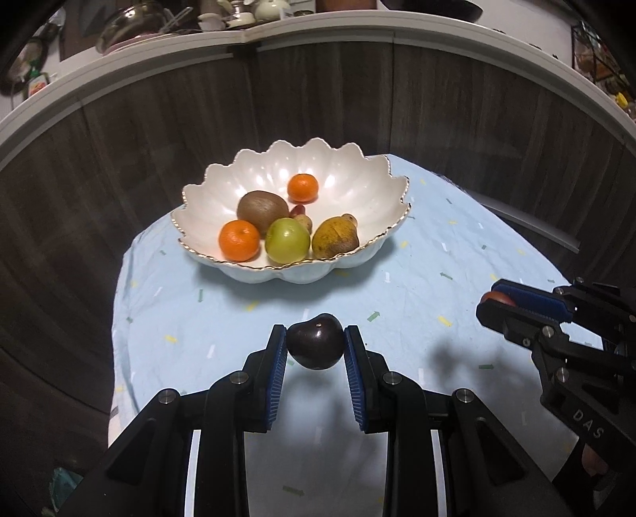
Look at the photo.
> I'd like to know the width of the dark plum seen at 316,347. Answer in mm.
28
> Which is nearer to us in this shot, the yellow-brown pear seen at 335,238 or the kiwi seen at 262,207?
yellow-brown pear
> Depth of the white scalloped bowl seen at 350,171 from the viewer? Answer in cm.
34.6
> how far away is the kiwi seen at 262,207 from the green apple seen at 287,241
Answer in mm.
62
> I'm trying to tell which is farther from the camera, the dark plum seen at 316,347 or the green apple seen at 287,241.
green apple
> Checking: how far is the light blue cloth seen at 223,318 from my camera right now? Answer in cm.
22.6
